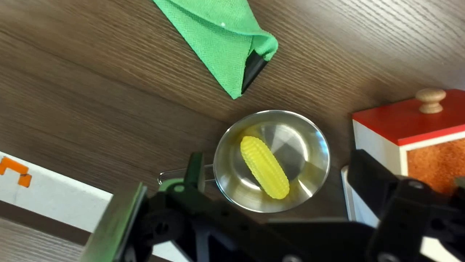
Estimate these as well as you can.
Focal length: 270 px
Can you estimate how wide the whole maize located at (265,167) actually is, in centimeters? 3.5 centimeters.
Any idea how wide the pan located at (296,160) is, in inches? 5.5 inches.
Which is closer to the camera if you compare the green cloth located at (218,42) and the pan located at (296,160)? The green cloth.
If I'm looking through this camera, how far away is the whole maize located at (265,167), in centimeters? 31.6 centimeters.
